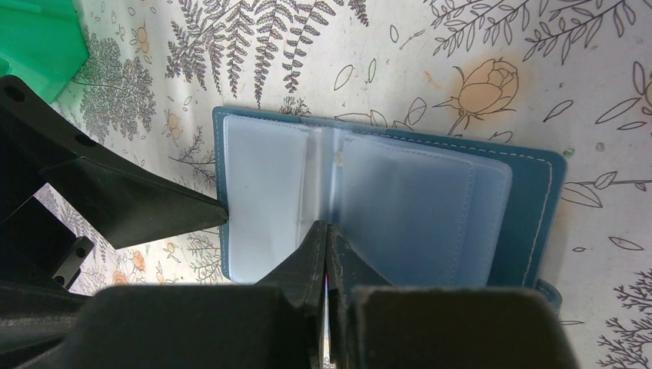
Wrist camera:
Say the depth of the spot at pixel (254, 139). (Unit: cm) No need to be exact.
16
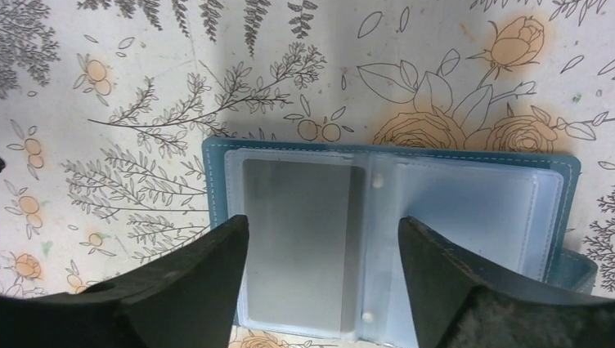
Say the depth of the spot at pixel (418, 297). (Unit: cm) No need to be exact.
12
